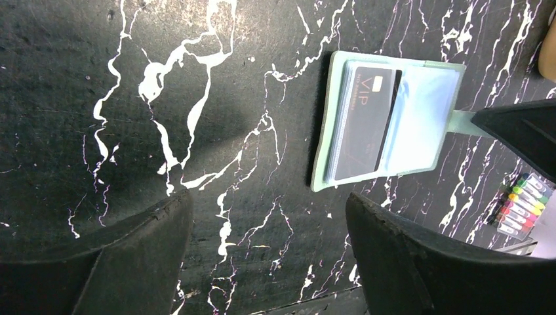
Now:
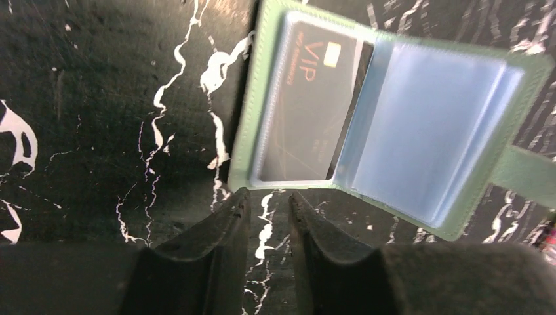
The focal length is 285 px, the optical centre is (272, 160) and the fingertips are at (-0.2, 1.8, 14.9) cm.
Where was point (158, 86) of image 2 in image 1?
[96, 99]
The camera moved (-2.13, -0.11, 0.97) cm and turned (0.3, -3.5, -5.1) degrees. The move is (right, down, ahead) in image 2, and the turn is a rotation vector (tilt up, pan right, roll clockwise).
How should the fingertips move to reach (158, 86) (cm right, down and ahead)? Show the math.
Same point in image 1: (96, 99)
Lens distortion: small
Without the rotation = (96, 99) rotated by (-0.3, 3.5, 5.1) degrees = (125, 89)
Parallax in x = 125 − 158 = -33 px
Pixels from centre = 125 − 272 = -147 px
Depth = (focal length × move right − pixels from centre × move ahead) ÷ parallax = (285 × (-2.13) − (-147) × 0.97) ÷ (-33) = (-607.05 − (-142.59)) ÷ (-33) = -464.46 ÷ (-33) = 14.1 cm
Right of the camera = (x − centre x) × depth ÷ focal length = (158 − 272) × 14.1 ÷ 285 = -5.6 cm
Down from the camera = (y − centre y) × depth ÷ focal length = (86 − 160) × 14.1 ÷ 285 = -3.7 cm
Offset = (right, down, depth) − fingertips = (-5.6, -3.7, 14.1) − (-0.2, 1.8, 14.9) = (-5.4, -5.5, -0.8) cm
Between the fingers? no
